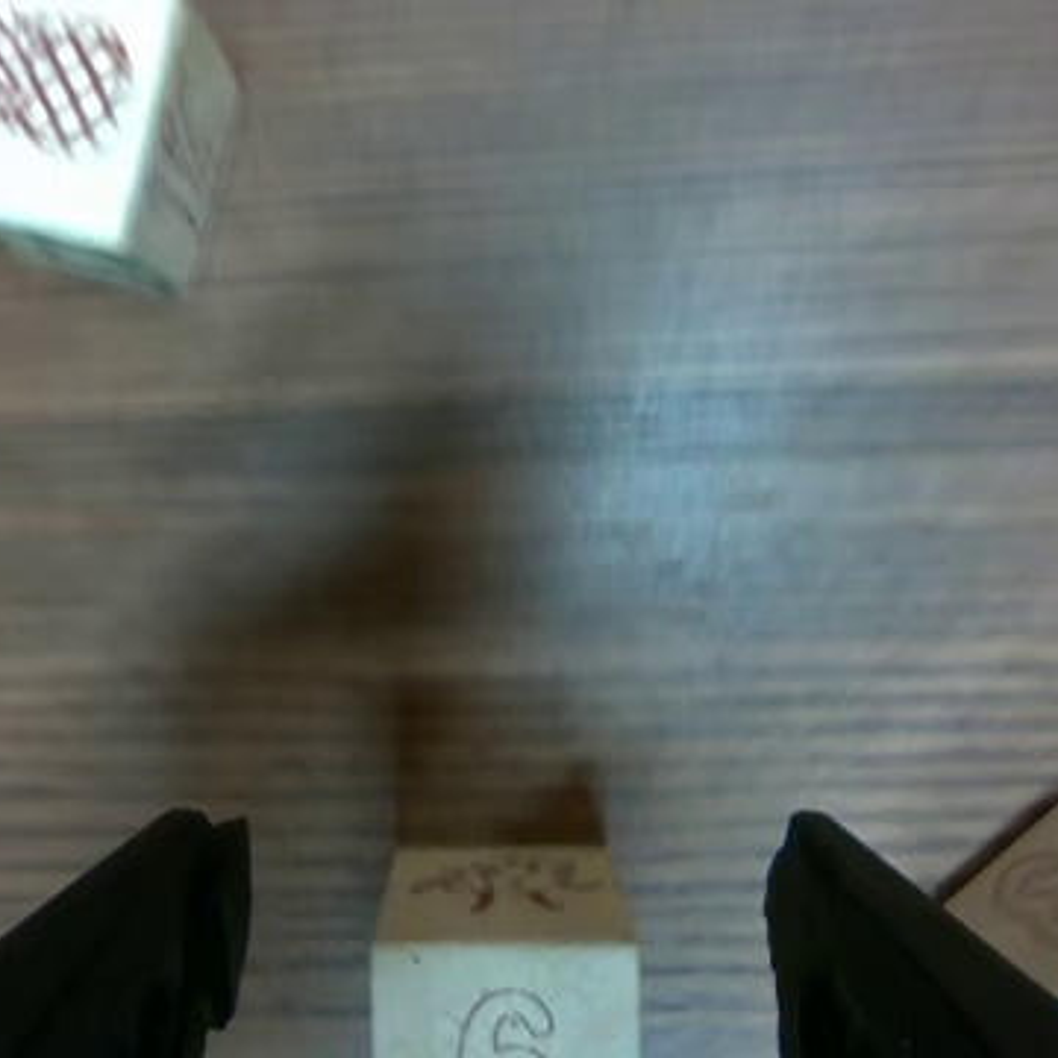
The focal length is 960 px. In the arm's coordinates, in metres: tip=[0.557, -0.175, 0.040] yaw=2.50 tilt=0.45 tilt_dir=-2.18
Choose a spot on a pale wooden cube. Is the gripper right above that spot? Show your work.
Pale wooden cube: at (506, 950)
Going straight down, the gripper lands at: (470, 764)
Error right in the picture ~ 0.005 m
Error up in the picture ~ -0.014 m
Picture right, in the arm's axes = (cos(yaw), sin(yaw)) = (cos(2.50), sin(2.50)) = (-0.801, 0.598)
Picture up, in the arm's axes = (-sin(yaw), cos(yaw)) = (-0.598, -0.801)
Move = error right * picture right + error up * picture up = 0.005 * (-0.801, 0.598) + (-0.014) * (-0.598, -0.801) = (0.004, 0.014) m
Goal = tip + move = (0.557, -0.175) + (0.004, 0.014) = (0.561, -0.161) m
Distance to move = sqrt(0.004**2 + 0.014**2) = 0.015 m
Lined up (within 0.02 m)? 0.015 < 0.02, so yes
